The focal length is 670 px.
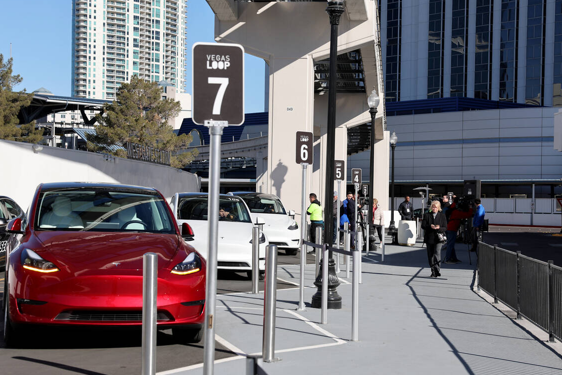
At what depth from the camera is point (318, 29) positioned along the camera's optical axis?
819 inches

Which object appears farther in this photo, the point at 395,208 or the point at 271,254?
the point at 395,208

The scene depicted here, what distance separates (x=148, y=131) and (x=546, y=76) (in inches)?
1751

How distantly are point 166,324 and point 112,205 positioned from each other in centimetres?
206

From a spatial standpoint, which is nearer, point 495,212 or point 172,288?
point 172,288

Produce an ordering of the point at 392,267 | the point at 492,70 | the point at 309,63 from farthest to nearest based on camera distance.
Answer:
the point at 492,70
the point at 309,63
the point at 392,267

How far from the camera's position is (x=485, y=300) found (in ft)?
37.5

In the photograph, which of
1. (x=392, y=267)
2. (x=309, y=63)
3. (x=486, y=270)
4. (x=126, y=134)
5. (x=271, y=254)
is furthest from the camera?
(x=126, y=134)

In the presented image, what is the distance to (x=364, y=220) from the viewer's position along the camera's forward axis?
2643 cm

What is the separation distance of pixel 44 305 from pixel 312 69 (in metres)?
16.3

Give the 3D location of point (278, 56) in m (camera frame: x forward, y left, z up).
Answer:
(21.08, 0.07, 4.12)

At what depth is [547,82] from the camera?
75.5 metres

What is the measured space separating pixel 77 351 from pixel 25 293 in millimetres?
777

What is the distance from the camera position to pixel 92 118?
71.7m

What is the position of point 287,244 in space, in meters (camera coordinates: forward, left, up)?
(18.44, -0.19, -1.56)

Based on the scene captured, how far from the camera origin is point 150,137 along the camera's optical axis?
65531mm

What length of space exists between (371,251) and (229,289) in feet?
39.2

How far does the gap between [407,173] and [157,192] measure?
212 feet

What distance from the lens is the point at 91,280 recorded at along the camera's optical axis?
19.9ft

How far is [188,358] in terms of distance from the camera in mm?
6230

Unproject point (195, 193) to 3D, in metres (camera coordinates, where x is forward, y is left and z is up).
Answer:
(14.04, 1.79, -0.12)

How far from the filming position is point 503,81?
3101 inches

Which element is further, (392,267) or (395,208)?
(395,208)
